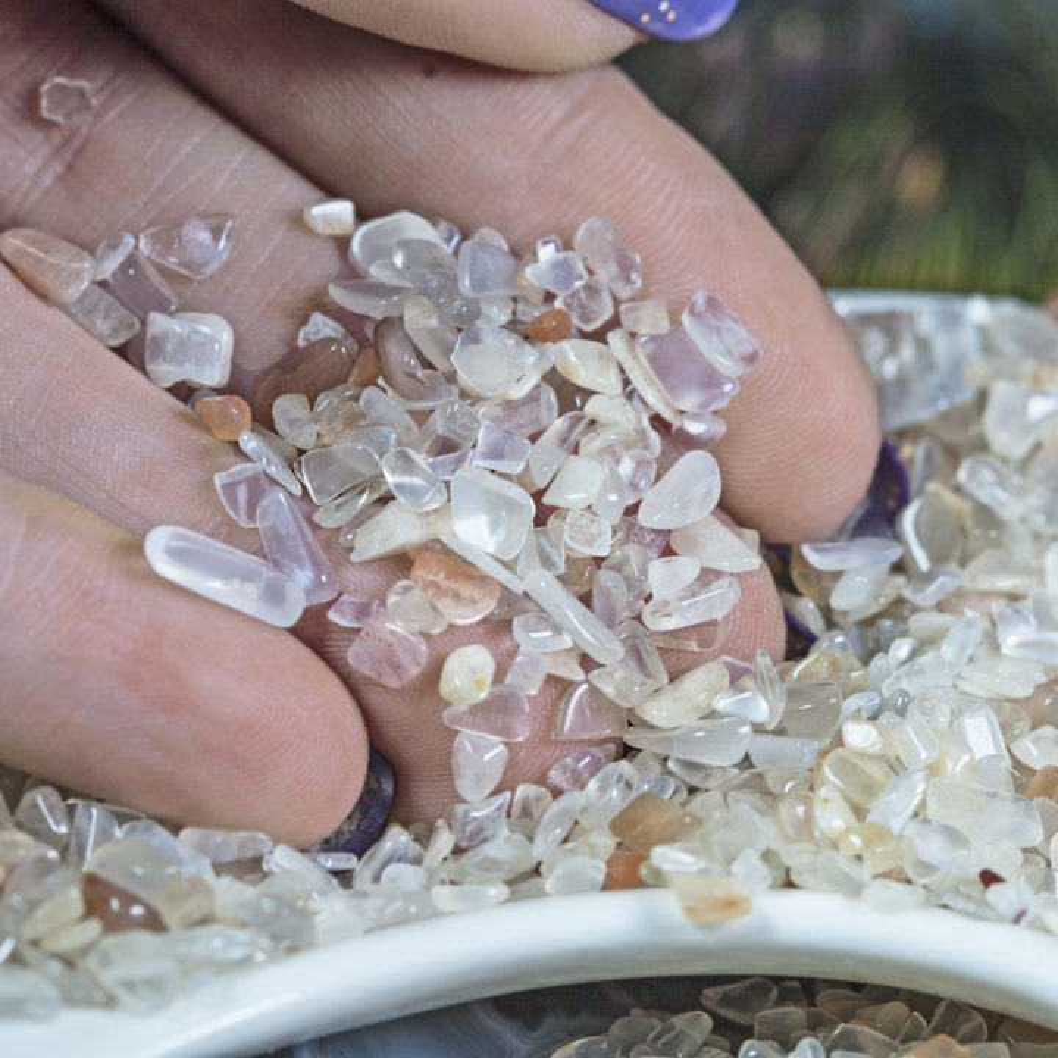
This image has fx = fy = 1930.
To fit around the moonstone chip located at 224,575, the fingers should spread 0.4 cm.
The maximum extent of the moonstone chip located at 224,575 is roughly 1.3 cm.
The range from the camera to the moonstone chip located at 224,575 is 14.1 cm.
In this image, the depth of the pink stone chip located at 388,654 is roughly 14.7 cm.
